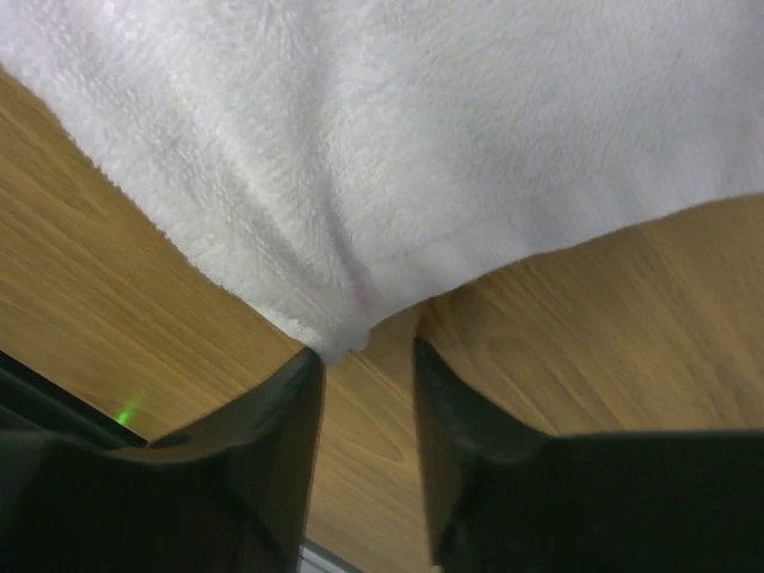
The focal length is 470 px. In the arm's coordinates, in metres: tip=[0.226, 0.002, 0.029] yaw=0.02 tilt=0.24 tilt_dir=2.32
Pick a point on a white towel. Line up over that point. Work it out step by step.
White towel: pixel (346, 158)
Where the gripper would land: (369, 344)
Offset right in the picture ~ -0.003 m
Offset up in the picture ~ 0.065 m
Picture right, in the arm's axes = (cos(yaw), sin(yaw)) = (cos(0.02), sin(0.02)) = (1.000, 0.020)
Picture up, in the arm's axes = (-sin(yaw), cos(yaw)) = (-0.020, 1.000)
Move = offset right * picture right + offset up * picture up = -0.003 * (1.000, 0.020) + 0.065 * (-0.020, 1.000) = (-0.004, 0.065) m
Goal = tip + move = (0.226, 0.002) + (-0.004, 0.065) = (0.222, 0.067) m
Distance to move = sqrt((-0.004)**2 + 0.065**2) = 0.065 m
Lined up to begin with (within 0.02 m)? 0.065 >= 0.02, so no
